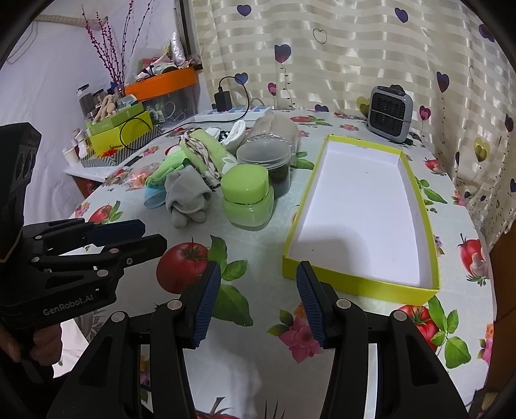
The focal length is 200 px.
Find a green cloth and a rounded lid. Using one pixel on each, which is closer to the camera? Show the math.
Green cloth: at (173, 163), depth: about 27.4 cm
Rounded lid: at (244, 184), depth: about 19.4 cm
Depths: 19.4 < 27.4
Closer: rounded lid
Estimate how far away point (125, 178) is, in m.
0.383
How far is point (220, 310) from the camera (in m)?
0.163
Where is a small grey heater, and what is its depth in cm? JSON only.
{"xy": [391, 106], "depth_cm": 34.1}
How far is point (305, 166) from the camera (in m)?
0.319
